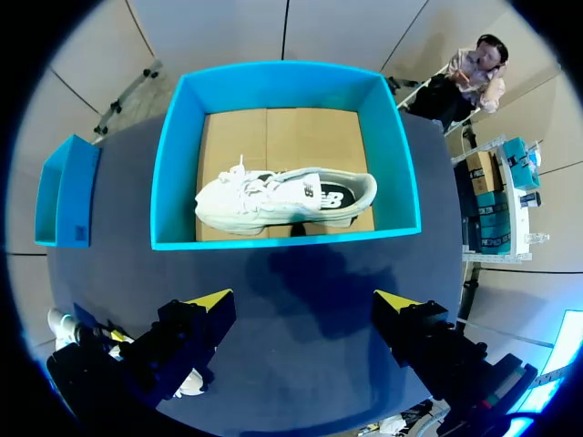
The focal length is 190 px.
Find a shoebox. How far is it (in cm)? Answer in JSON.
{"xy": [296, 91], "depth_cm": 31.9}
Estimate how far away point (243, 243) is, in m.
0.21
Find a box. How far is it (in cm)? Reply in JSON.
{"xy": [280, 84], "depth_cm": 29.2}
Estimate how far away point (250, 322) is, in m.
0.33
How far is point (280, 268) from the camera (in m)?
0.35
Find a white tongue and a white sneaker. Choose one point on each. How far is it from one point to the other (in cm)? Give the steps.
White tongue: pixel (302, 190), depth: about 25.6 cm
White sneaker: pixel (241, 202), depth: about 26.1 cm
Offset across the image: about 8.8 cm
Depth offset = 26.1 - 25.6 = 0.5 cm
Straight-line distance = sqrt(offset across the image^2 + depth offset^2) = sqrt(8.8^2 + 0.5^2) = 8.8 cm
